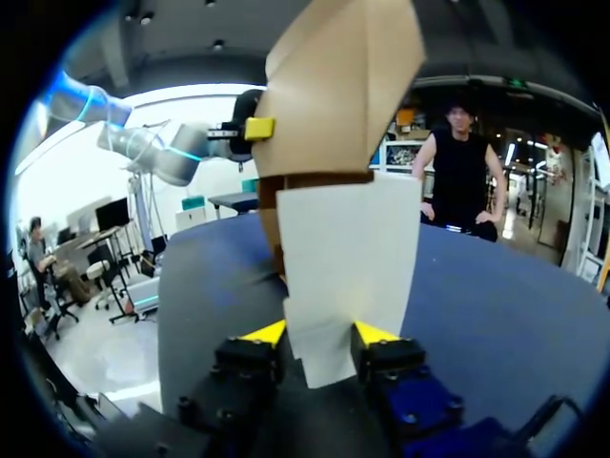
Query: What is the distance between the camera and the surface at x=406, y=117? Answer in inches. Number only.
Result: 85.9
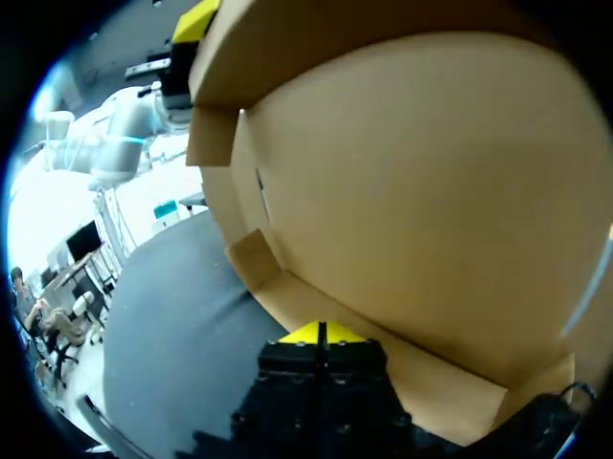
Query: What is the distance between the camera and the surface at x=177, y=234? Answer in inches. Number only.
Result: 15.3
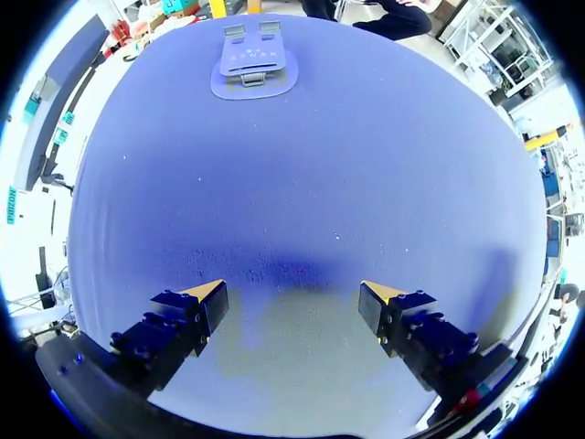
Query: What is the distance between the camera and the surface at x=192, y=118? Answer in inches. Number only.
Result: 5.3
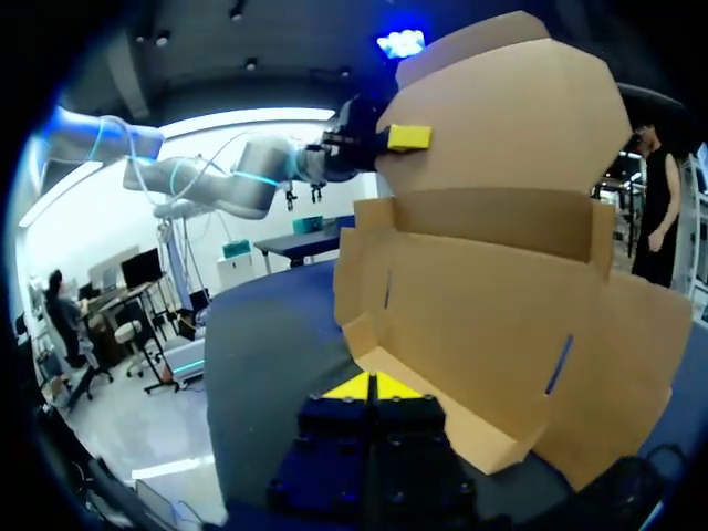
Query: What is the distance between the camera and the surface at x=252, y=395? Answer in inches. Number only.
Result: 8.2
